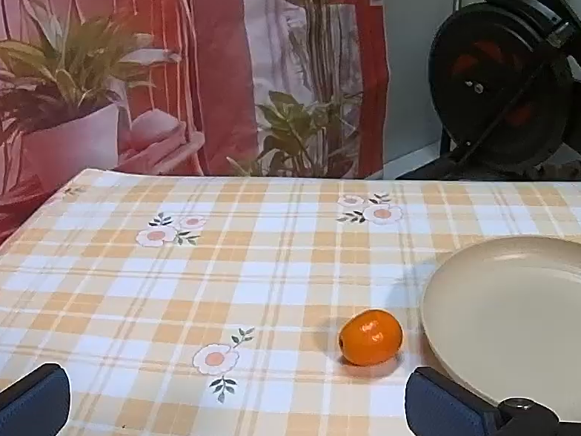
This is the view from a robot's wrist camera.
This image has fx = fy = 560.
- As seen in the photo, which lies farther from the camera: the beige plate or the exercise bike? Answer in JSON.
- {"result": "exercise bike"}
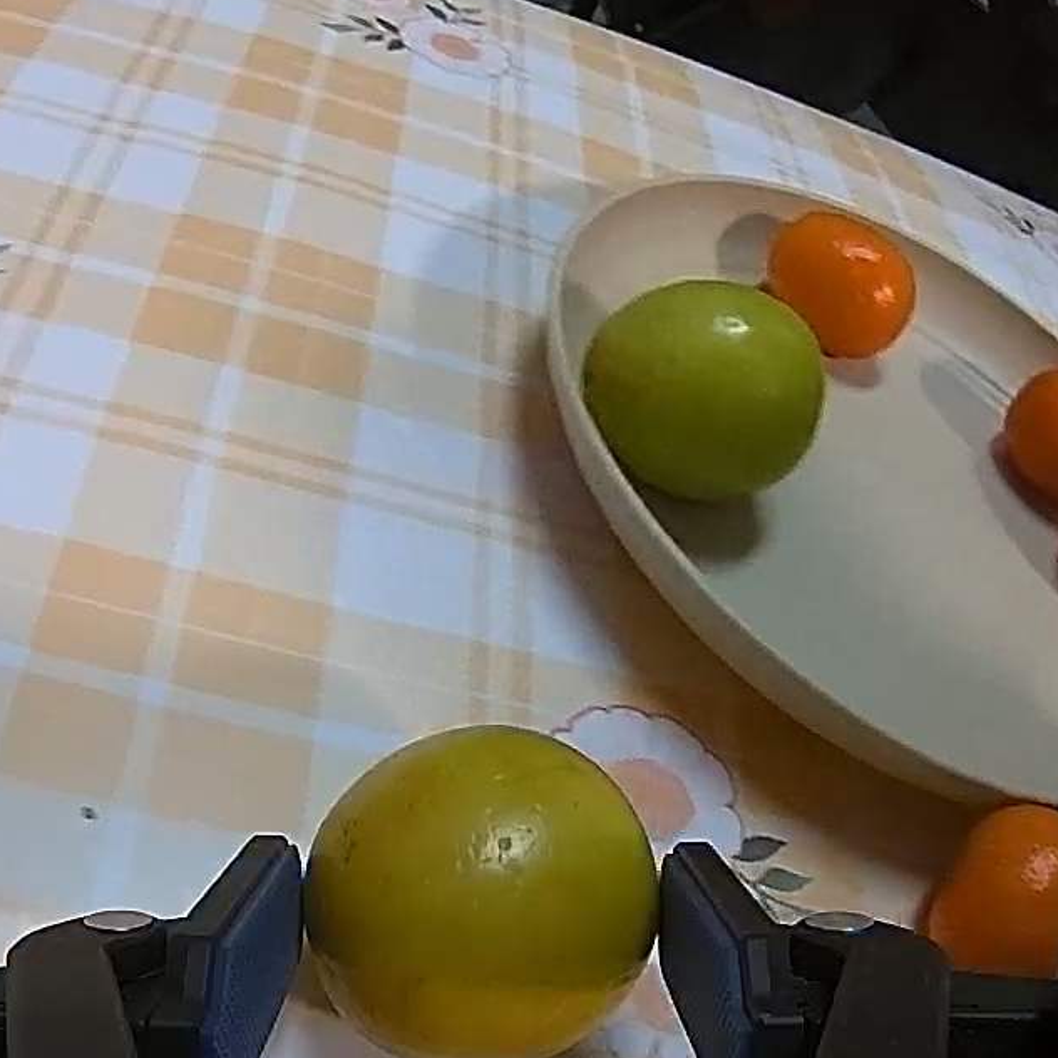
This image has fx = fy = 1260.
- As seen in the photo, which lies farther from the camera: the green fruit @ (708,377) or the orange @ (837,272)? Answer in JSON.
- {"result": "orange"}
